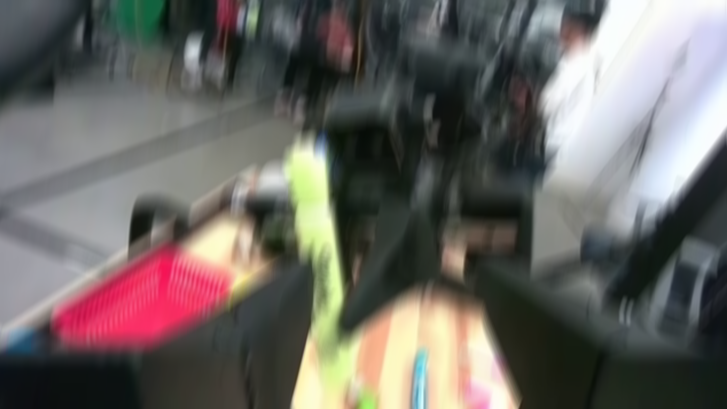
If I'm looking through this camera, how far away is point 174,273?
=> Roughly 0.49 meters from the viewpoint.
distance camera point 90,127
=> It's 2.77 meters away.
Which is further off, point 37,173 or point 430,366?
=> Point 37,173.
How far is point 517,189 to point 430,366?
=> It's about 0.41 meters.
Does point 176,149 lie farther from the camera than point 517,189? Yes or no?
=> yes
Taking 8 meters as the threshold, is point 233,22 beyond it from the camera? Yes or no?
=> no
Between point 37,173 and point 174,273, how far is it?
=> Around 2.27 meters, point to point.
